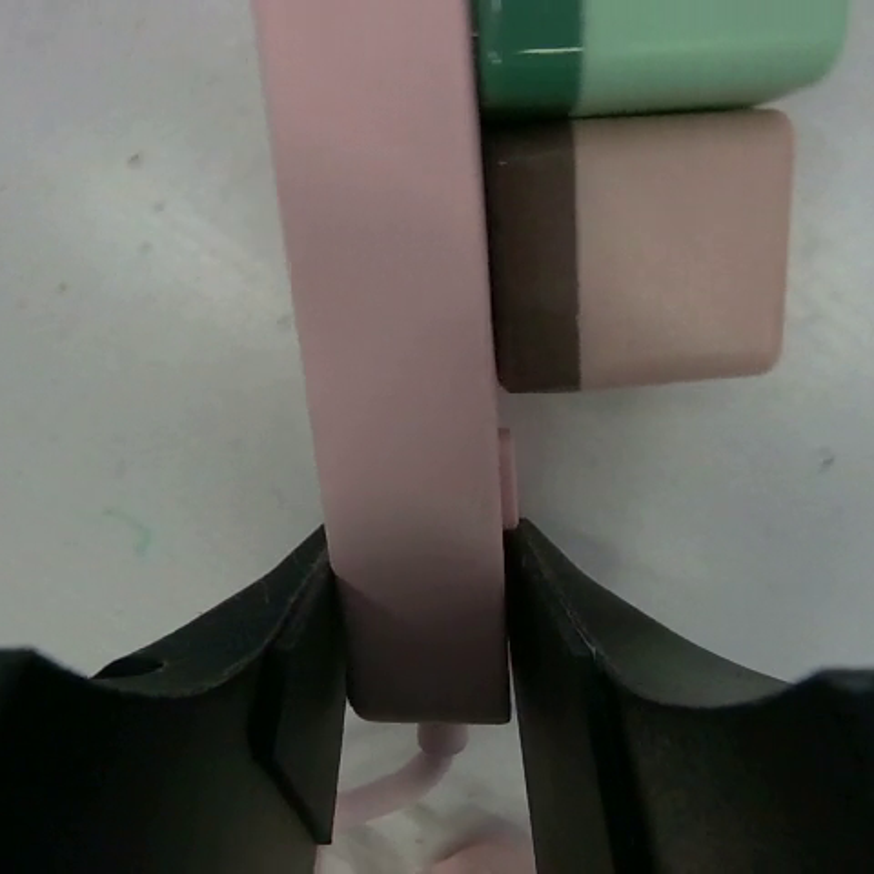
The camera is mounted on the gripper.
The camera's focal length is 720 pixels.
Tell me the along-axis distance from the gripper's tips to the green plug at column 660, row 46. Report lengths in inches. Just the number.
0.6

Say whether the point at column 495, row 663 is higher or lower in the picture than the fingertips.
lower

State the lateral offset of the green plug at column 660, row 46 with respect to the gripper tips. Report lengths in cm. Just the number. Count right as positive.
+3.0

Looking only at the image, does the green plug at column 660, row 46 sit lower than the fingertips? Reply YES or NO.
NO

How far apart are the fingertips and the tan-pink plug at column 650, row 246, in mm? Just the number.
73

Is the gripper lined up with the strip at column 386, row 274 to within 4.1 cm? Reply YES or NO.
NO

